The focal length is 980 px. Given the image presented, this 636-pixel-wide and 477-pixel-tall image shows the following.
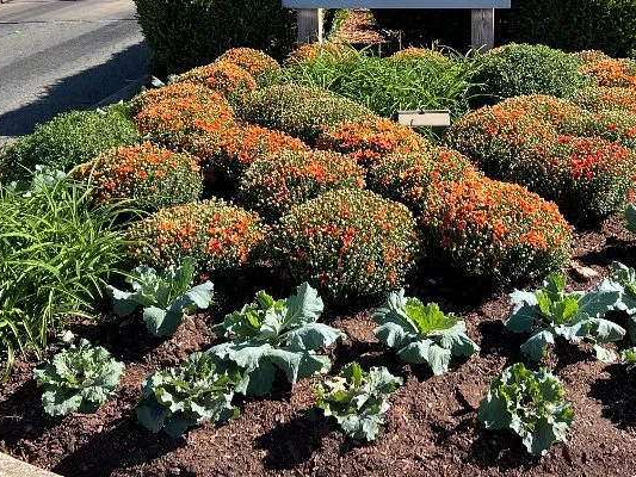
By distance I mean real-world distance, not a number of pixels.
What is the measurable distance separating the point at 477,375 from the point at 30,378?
1.64 meters

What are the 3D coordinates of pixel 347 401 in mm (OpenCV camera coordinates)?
(99, 538, 3229)

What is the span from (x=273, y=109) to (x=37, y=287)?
223 cm

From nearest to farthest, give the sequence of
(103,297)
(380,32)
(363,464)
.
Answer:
1. (363,464)
2. (103,297)
3. (380,32)

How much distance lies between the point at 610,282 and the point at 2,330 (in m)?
2.35

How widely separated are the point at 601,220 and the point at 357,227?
4.90ft

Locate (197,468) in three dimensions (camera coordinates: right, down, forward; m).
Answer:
(-0.39, 0.74, 3.20)

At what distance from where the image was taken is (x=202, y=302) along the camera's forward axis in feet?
12.1

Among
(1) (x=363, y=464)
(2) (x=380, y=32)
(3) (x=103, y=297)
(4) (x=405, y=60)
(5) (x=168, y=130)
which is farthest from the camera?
(2) (x=380, y=32)

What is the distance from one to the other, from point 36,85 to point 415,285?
6912 mm

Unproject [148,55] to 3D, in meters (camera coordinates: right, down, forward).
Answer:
(-1.97, -2.14, 11.56)

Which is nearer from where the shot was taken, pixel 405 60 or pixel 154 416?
pixel 154 416

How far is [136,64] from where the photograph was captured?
10948mm

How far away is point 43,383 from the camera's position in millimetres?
3425

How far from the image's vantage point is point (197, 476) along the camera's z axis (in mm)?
3172

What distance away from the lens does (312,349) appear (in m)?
3.45

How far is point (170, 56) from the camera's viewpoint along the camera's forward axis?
828 centimetres

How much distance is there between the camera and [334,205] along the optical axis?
159 inches

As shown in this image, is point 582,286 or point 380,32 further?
point 380,32

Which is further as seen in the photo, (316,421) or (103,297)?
(103,297)

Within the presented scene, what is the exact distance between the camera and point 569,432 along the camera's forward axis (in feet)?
10.6

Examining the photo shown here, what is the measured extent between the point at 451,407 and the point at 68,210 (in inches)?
79.2

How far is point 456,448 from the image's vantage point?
3.21 m
